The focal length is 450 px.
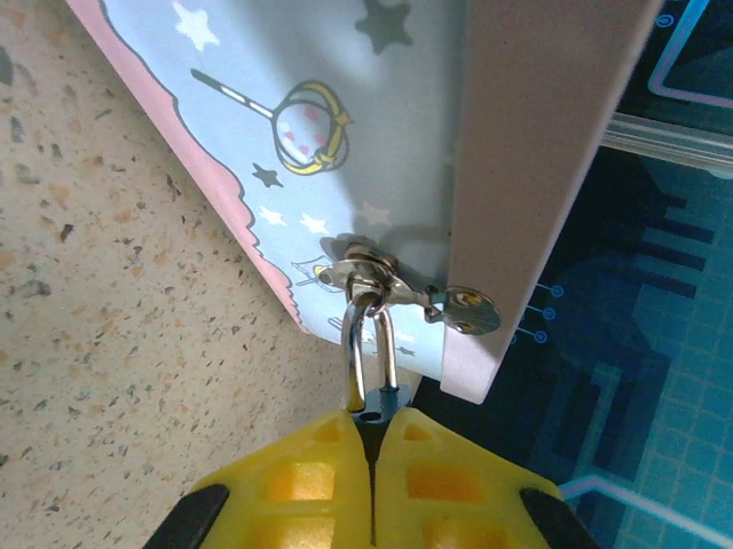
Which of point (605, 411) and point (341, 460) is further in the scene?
point (605, 411)

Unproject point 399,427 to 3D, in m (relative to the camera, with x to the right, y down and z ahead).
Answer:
(0.006, 0.028, 0.081)

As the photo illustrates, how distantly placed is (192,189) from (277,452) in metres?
0.069

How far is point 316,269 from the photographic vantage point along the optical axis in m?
0.114

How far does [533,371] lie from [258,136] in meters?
0.639

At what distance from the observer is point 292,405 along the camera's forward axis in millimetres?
219

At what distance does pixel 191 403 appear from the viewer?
0.141 meters

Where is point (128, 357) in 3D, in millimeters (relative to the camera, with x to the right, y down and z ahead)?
(-59, 21, 110)

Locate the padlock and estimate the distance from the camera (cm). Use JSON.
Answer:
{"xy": [379, 404], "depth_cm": 9.2}

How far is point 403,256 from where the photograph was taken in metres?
0.091

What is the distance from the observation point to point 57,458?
10.1 cm

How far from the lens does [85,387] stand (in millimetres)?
101

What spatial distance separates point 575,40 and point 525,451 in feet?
2.166

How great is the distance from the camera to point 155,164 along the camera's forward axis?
98 mm

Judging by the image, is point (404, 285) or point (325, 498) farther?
point (404, 285)

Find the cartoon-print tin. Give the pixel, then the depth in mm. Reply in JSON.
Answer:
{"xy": [344, 114], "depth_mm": 63}

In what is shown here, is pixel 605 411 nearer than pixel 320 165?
No

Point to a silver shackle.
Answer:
(368,337)

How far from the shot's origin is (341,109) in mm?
63

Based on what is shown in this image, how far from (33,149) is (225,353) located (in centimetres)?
8.9
